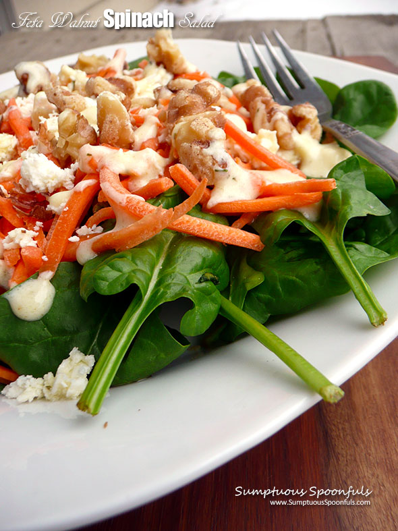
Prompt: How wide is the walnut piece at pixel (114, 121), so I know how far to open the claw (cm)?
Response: 1.1 cm

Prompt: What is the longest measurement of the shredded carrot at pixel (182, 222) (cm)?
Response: 5.2 cm

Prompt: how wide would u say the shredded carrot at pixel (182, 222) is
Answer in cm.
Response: 0.5 cm

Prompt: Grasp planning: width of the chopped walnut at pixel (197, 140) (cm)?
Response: 1.6 cm

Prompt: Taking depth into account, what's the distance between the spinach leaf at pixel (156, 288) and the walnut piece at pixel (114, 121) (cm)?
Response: 6.4 cm

